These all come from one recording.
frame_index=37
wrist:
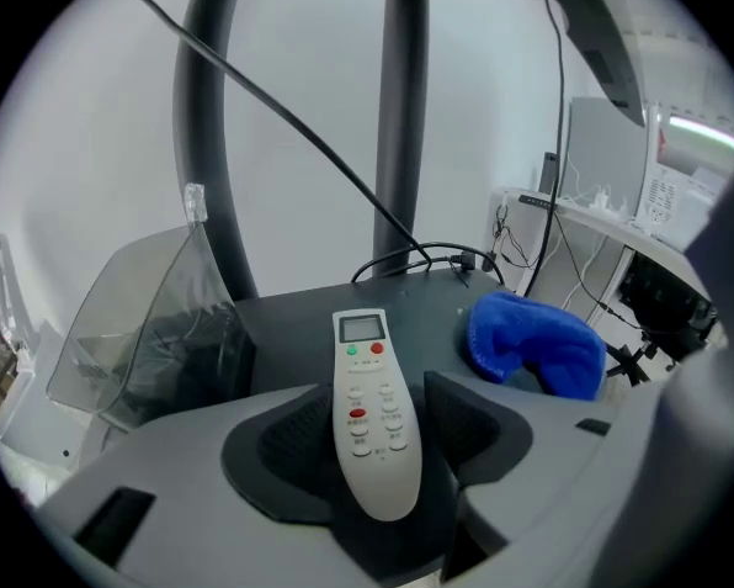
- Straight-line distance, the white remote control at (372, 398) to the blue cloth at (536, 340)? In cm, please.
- ~12.1 cm
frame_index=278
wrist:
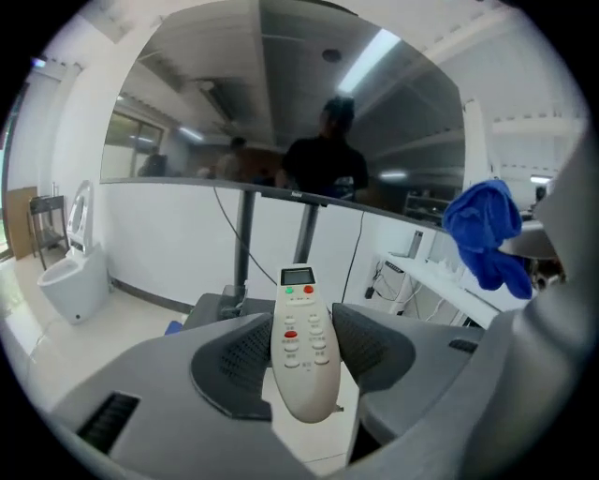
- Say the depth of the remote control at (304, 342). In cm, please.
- It's 7.4 cm away.
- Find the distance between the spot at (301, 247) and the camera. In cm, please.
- Roughly 45.6 cm.
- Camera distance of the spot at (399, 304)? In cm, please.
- The camera is 95.1 cm from the spot at (399, 304).
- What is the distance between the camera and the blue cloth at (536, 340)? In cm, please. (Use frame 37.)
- Estimated at 10.1 cm.
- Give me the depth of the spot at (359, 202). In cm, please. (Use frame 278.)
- Its depth is about 29.5 cm.
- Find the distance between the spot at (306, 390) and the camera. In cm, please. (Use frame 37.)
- Roughly 9.8 cm.
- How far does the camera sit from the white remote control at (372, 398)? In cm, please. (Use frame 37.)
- Approximately 10.6 cm.
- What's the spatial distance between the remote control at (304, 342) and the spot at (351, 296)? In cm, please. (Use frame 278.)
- Looks like 112.3 cm.
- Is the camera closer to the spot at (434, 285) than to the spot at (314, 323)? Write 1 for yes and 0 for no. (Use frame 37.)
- 0
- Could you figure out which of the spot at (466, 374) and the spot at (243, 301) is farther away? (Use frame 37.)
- The spot at (243, 301).
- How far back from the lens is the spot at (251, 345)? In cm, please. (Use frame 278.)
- The spot at (251, 345) sits about 6.1 cm away.
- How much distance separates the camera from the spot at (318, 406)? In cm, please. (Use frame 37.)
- Around 9.3 cm.
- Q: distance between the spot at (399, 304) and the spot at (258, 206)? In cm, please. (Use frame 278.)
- Around 127.8 cm.
